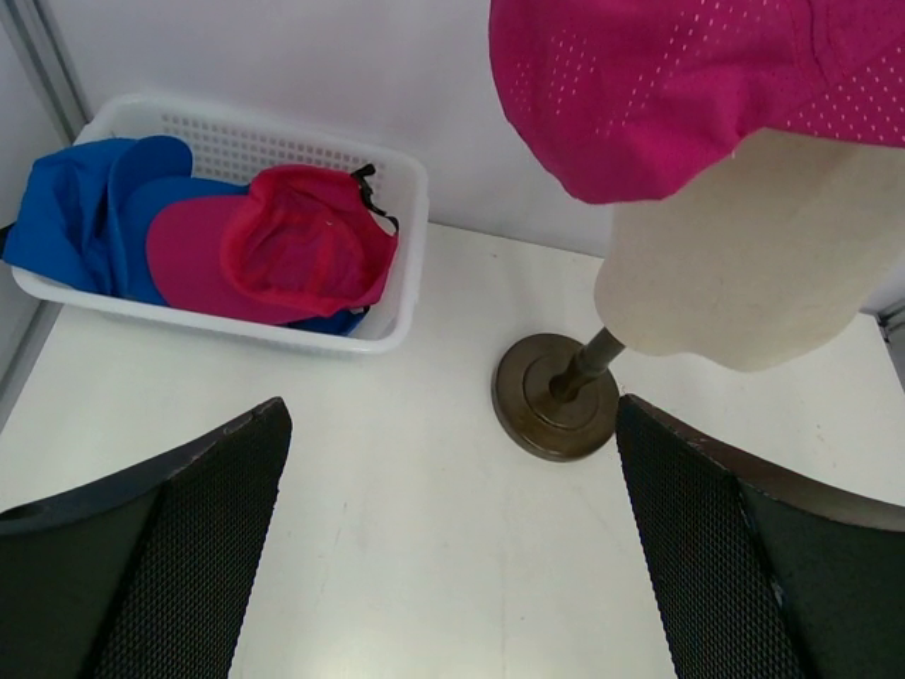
**Work out how far the pink hat at (627, 95) is from the camera's viewpoint. Answer in millimetres.**
roughly 190 millimetres

**Gripper pointing at the pink hat at (627, 95) with under 40 millimetres of offset from its axis? Reply YES or NO.**
NO

